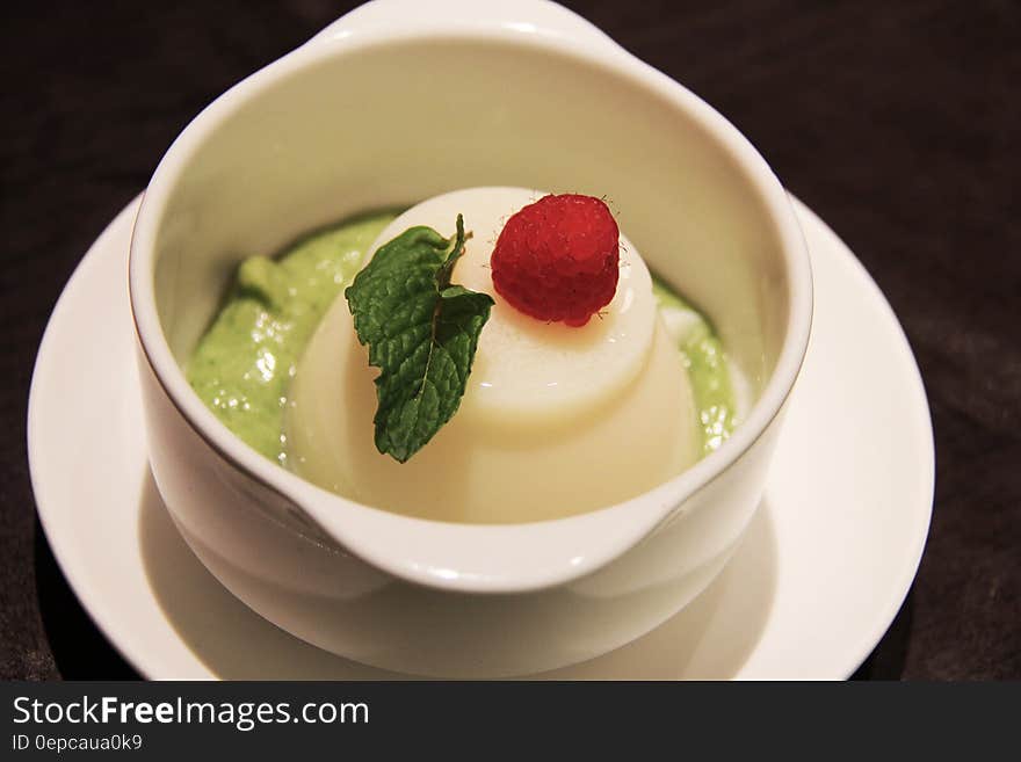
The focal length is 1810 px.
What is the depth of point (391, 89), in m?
0.33
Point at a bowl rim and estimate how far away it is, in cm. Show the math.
Position in the image: (476, 542)
Edge pixels: (132, 300), (787, 398)
Apparent size = sqrt((787 - 132)^2 + (398 - 300)^2) = 662 px
Real size: about 9.5 cm
Depth = focal length * real size / apparent size = 1810 * 9.5 / 662 = 26.0 cm
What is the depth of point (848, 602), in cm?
30.6
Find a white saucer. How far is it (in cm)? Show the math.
Position in the image: (731, 631)
Edge pixels: (35, 492), (926, 513)
Apparent size = sqrt((926 - 35)^2 + (513 - 492)^2) = 891 px
Real size: about 15.5 cm
Depth = focal length * real size / apparent size = 1810 * 15.5 / 891 = 31.5 cm
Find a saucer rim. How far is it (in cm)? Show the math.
Position in the image: (145, 667)
Edge pixels: (34, 458), (932, 465)
Apparent size = sqrt((932 - 34)^2 + (465 - 458)^2) = 898 px
Real size: about 15.0 cm
Depth = focal length * real size / apparent size = 1810 * 15.0 / 898 = 30.2 cm
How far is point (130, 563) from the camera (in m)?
0.30
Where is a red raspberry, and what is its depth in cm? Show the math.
Position in the image: (558, 259)
Edge pixels: (512, 305), (608, 209)
Apparent size = sqrt((608 - 512)^2 + (305 - 209)^2) = 136 px
Real size: about 2.3 cm
Depth = focal length * real size / apparent size = 1810 * 2.3 / 136 = 30.6 cm
